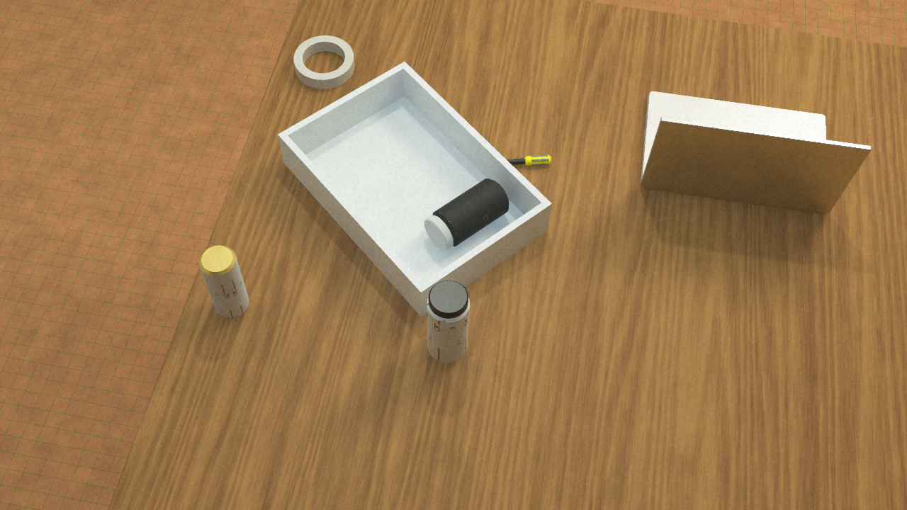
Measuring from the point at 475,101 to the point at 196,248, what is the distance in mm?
1125

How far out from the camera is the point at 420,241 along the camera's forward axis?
166.5cm

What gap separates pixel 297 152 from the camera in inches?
65.59

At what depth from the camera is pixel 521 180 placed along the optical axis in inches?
64.68

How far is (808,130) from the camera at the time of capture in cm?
178.9

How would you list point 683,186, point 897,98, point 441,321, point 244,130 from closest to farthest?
1. point 441,321
2. point 683,186
3. point 897,98
4. point 244,130

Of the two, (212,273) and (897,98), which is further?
(897,98)

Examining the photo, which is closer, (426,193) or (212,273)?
(212,273)

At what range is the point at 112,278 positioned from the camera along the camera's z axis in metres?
2.617

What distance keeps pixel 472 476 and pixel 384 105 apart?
687mm

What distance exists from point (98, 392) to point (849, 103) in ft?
5.789

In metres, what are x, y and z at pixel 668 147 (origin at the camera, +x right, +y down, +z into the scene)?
(0.335, -0.167, 1.611)

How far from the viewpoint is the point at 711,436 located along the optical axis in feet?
4.906

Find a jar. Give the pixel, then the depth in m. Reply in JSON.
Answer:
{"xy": [467, 214], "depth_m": 1.620}

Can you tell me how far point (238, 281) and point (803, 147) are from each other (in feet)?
2.840

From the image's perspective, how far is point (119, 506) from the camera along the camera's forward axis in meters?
1.426

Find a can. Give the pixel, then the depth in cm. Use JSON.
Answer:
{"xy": [224, 281], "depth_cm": 149.2}

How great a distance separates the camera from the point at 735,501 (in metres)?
1.444

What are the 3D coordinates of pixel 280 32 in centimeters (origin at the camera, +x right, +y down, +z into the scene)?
(-51.4, -66.4, 308.2)
